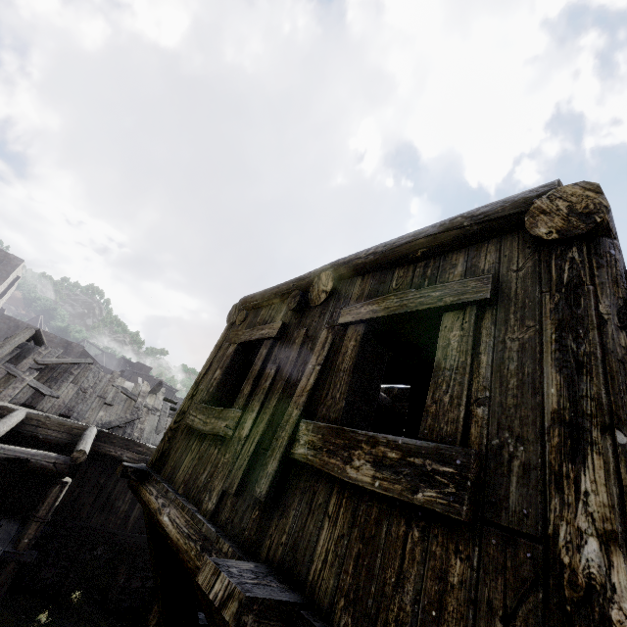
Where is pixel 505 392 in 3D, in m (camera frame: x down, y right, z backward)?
(0.41, 1.00, -1.64)

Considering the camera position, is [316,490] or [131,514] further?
[131,514]

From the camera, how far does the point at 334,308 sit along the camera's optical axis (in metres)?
3.31

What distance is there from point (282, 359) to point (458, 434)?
2142mm

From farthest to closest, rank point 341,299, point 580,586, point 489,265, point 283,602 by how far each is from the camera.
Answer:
point 341,299 > point 489,265 > point 283,602 > point 580,586

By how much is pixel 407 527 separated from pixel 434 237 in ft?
7.03

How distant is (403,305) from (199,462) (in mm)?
2772

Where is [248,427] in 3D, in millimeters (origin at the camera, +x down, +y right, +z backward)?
(1123, -641, -3086)

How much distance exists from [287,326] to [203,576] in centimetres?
246

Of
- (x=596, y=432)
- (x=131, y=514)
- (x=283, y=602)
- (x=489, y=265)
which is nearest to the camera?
(x=596, y=432)

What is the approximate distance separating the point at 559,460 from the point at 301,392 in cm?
187

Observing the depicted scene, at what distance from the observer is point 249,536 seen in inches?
91.1

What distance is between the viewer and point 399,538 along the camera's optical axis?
1607mm

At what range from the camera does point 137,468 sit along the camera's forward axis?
3.90 metres

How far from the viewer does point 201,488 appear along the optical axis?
10.2ft

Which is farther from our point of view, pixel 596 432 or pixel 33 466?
pixel 33 466

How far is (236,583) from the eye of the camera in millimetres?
1622

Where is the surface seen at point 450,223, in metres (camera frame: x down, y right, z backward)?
(-0.76, 1.16, -2.66)

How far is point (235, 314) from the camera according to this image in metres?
5.18

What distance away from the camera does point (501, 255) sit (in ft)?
7.23

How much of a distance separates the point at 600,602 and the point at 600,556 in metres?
0.13

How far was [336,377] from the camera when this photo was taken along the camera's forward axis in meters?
2.62

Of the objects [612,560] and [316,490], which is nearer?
[612,560]
